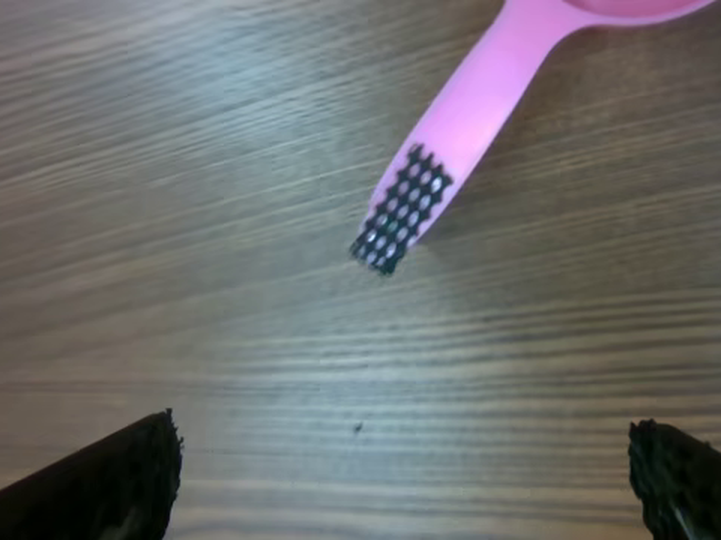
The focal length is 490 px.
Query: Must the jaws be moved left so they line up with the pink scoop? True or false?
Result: false
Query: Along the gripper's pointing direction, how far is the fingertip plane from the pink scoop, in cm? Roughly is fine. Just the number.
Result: 8
